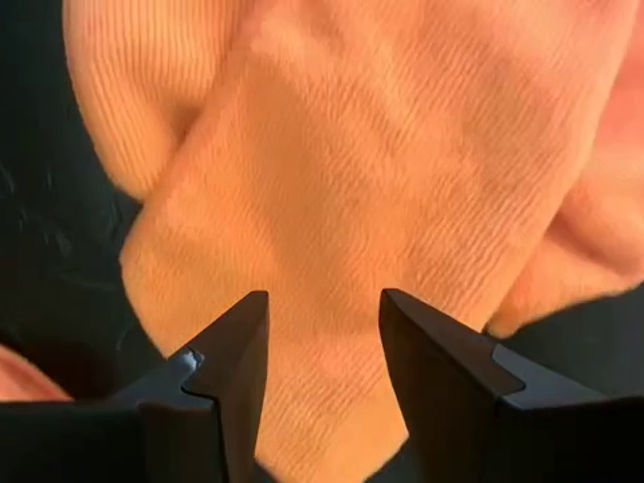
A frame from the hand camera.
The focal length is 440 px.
The orange cloth at (452,149) lies to the gripper's right.
